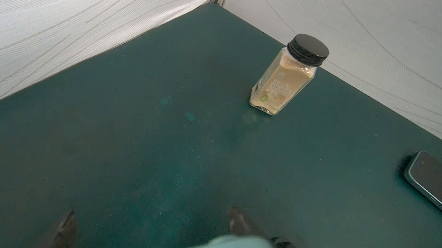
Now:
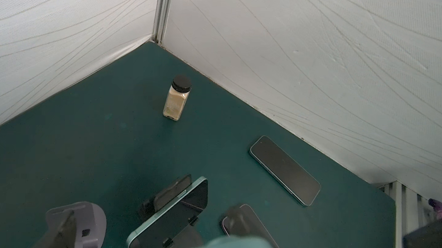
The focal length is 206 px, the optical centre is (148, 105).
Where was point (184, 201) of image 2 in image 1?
out of view
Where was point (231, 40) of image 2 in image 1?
out of view
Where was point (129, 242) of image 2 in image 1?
out of view
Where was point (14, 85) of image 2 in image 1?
[21, 35]
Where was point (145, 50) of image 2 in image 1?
[207, 12]
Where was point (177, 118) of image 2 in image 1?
[274, 112]
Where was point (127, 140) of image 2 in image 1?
[199, 141]
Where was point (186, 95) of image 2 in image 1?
[312, 72]
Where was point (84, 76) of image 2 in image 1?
[123, 39]
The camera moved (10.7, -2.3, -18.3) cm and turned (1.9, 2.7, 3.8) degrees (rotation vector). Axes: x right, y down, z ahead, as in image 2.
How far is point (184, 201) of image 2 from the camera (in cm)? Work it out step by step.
Same point in image 1: out of view, so can't triangulate
Estimated depth ≈ 29.6 cm
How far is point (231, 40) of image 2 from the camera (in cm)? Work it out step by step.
Same point in image 1: out of view, so can't triangulate
Estimated depth ≈ 57.4 cm
